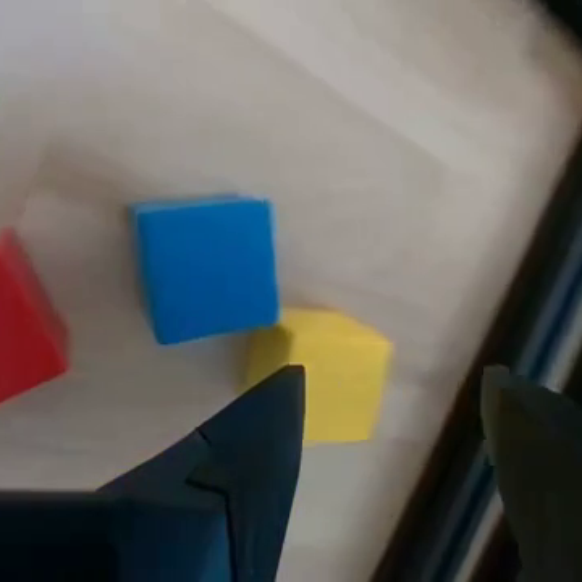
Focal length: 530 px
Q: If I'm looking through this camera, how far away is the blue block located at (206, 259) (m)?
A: roughly 0.118 m
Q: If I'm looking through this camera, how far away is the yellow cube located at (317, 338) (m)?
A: roughly 0.133 m
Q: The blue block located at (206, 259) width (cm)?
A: roughly 3.0 cm
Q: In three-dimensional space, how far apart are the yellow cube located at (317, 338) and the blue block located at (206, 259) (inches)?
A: roughly 1.4 in
